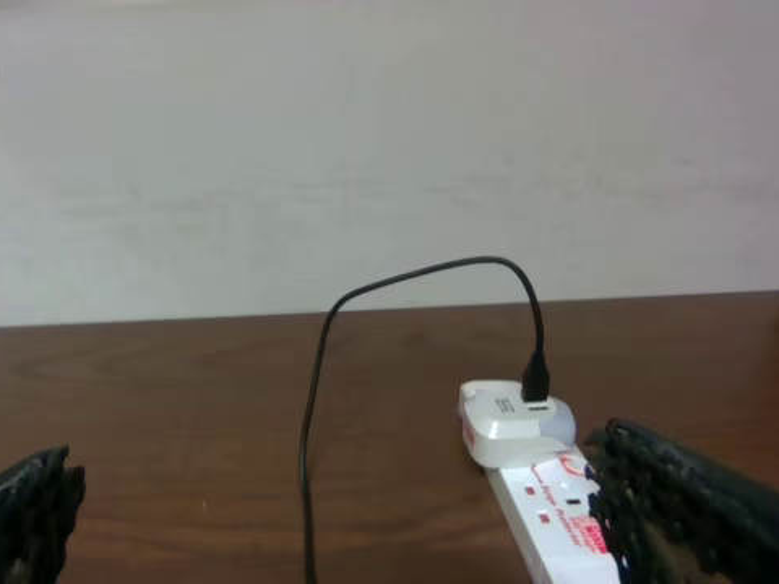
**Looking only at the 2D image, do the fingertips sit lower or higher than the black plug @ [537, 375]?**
Lower.

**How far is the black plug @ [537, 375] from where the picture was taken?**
14.0 inches.

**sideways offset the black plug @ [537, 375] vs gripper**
Right: 5.9 inches.

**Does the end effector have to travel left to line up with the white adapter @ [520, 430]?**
Nope.

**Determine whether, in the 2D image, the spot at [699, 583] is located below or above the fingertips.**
Below.

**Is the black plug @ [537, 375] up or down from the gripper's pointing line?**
Down.

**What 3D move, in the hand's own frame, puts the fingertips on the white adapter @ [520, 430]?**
Right: 5.1 inches, down: 5.9 inches and forward: 7.8 inches.

